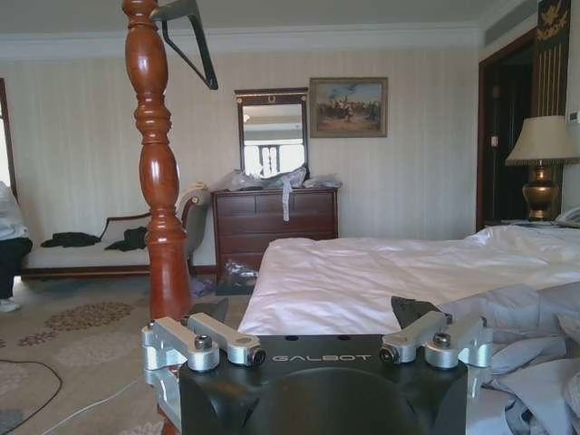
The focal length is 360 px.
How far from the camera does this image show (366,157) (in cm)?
381.9

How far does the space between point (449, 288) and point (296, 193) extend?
2.414 meters

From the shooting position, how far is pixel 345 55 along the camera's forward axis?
3.702 metres

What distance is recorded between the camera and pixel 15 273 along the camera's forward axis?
299.2 centimetres

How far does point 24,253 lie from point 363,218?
10.594ft

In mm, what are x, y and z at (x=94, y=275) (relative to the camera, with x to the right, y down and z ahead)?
(-1756, 480, 3168)

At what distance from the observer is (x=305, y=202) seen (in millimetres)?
3358

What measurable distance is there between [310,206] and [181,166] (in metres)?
1.471

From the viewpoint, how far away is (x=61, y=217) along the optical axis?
381.7 centimetres

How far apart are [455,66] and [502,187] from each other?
1358 millimetres

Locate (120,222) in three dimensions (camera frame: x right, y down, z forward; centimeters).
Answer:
(-178.7, 0.3, 373.0)

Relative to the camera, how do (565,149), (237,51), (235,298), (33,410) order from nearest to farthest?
(33,410), (565,149), (235,298), (237,51)

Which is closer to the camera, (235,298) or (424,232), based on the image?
(235,298)

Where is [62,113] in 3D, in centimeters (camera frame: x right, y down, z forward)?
(-240.0, -113.6, 370.4)

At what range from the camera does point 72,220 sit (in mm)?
3822

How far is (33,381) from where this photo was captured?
1775mm

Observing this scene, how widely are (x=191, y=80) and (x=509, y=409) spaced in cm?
391.0

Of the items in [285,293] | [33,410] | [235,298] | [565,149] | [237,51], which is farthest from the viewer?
[237,51]

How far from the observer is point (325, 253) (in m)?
1.615

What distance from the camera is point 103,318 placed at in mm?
2612

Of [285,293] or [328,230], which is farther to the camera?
[328,230]

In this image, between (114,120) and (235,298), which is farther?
(114,120)

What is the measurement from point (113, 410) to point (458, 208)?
3.636 meters
